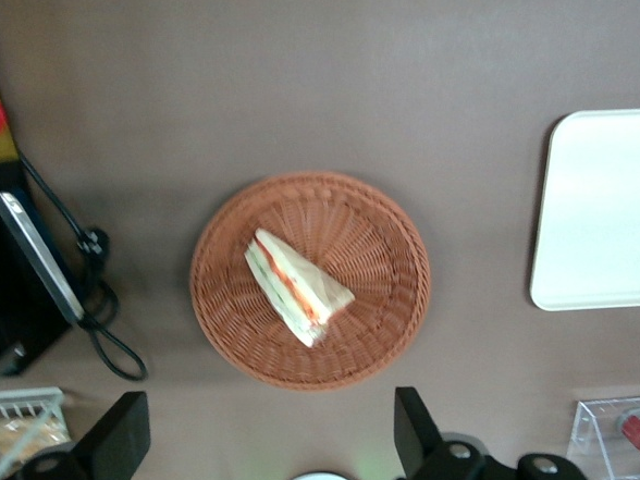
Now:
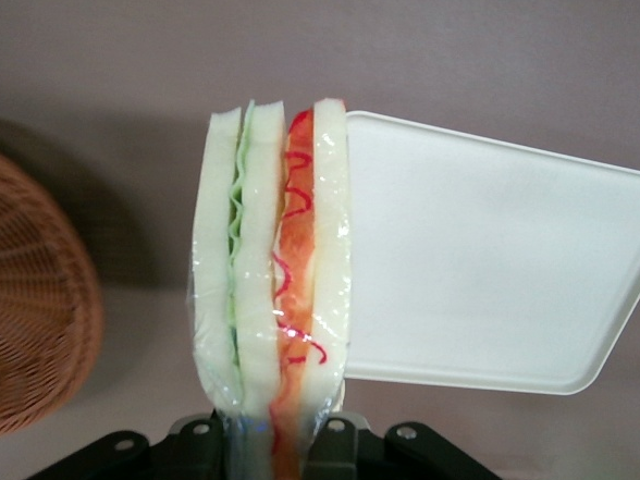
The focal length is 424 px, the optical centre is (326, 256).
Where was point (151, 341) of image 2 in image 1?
[438, 305]
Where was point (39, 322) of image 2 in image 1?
[372, 301]
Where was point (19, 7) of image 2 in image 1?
[363, 101]
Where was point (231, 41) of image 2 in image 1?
[487, 88]
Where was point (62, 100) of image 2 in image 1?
[385, 150]
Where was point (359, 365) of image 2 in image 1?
[590, 299]
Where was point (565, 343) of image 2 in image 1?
out of view
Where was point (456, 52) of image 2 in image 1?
out of view
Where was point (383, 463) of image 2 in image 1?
on the gripper
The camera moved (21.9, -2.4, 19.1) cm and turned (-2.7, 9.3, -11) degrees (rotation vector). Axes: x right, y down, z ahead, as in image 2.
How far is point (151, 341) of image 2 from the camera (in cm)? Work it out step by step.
In image 1: (438, 305)
Lens distortion: small
Without the rotation = (438, 305) rotated by (2.7, -9.3, 11) degrees = (358, 297)
Disparity in x = 358 - 151 = 207 px
Pixels from centre = 358 - 326 = 32 px
Depth = (focal length * move right - pixels from centre * move ahead) / disparity = (424 * 21.9 - 32 * 19.1) / 207 = (9285.6 - 611.2) / 207 = 8674.4 / 207 = 41.9 cm
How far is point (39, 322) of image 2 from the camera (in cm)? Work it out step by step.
In image 1: (372, 301)
Lens distortion: small
Without the rotation = (372, 301) rotated by (2.7, -9.3, 11) degrees = (296, 282)
Disparity in x = 296 - 39 = 257 px
Pixels from centre = 296 - 326 = -30 px
Depth = (focal length * move right - pixels from centre * move ahead) / disparity = (424 * 21.9 - (-30) * 19.1) / 257 = (9285.6 - (-573)) / 257 = 9858.6 / 257 = 38.4 cm
